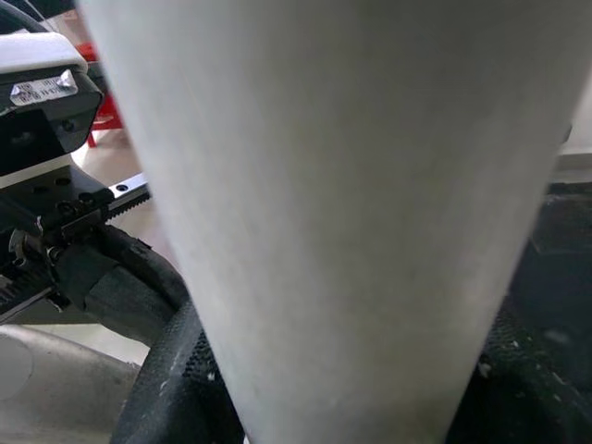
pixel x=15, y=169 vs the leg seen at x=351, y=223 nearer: the leg seen at x=351, y=223
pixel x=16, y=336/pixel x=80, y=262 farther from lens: pixel x=16, y=336
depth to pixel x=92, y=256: 15.3 centimeters
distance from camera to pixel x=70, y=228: 14.8 centimeters
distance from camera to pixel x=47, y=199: 14.6 centimeters
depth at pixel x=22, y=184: 14.4 centimeters
